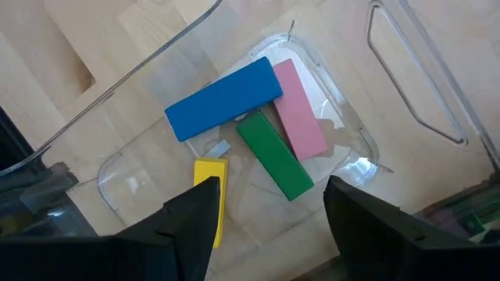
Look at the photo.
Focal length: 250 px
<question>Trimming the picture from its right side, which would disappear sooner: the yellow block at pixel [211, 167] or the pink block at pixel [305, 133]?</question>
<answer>The pink block.</answer>
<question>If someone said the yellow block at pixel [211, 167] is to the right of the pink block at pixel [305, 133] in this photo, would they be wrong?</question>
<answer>Yes.</answer>
